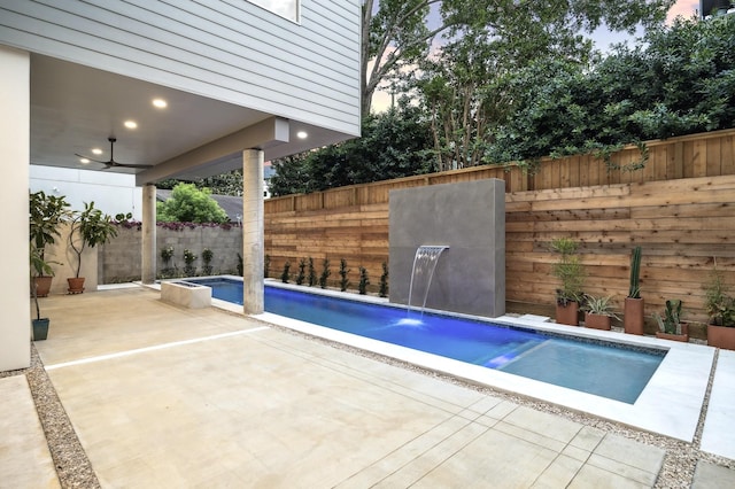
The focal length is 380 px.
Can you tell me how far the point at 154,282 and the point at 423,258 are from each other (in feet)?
24.9

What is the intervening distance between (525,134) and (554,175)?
873mm

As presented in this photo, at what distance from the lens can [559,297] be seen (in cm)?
569

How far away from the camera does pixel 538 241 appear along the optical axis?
241 inches

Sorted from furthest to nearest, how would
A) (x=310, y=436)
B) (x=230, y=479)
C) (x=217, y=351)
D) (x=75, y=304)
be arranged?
(x=75, y=304) > (x=217, y=351) > (x=310, y=436) > (x=230, y=479)

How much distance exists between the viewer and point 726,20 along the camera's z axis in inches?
202

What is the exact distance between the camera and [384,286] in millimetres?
8352

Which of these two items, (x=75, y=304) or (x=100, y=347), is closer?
(x=100, y=347)

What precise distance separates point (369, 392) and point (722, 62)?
6131 mm

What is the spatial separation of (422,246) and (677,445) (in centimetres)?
489

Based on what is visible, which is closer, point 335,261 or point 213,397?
point 213,397

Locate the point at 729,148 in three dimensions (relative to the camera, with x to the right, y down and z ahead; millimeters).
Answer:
(4337, -1148, 4590)

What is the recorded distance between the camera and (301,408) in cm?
289

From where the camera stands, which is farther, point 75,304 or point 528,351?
point 75,304

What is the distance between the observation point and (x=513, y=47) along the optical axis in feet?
32.4

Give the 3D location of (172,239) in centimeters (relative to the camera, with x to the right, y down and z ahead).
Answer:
(-606, -16, 1195)

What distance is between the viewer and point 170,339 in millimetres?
4875

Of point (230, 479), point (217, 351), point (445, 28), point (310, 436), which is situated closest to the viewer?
point (230, 479)

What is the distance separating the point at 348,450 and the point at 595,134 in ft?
19.3

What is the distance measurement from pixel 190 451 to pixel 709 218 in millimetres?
5952

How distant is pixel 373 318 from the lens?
22.1 ft

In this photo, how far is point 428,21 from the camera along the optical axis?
1255 centimetres

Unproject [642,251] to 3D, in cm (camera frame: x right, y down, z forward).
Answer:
(370, 10, 516)
